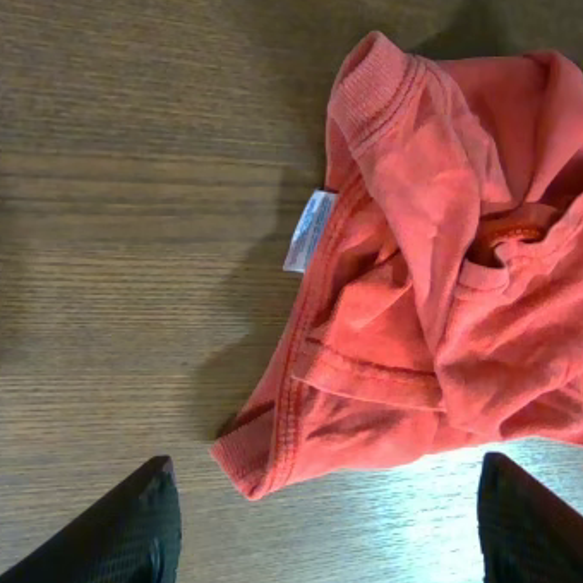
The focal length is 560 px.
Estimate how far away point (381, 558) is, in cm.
26.7
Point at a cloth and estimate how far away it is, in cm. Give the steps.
Pixel: (549, 297)
Edges: (545, 54), (545, 436)
Apparent size = 436 − 54 = 382 px
True size ≈ 15.4 cm
Distance from the camera = focal length × true size ÷ apparent size = 560 × 15.4 ÷ 382 = 22.6 cm
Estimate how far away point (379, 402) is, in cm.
21.6
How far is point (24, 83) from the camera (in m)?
0.181
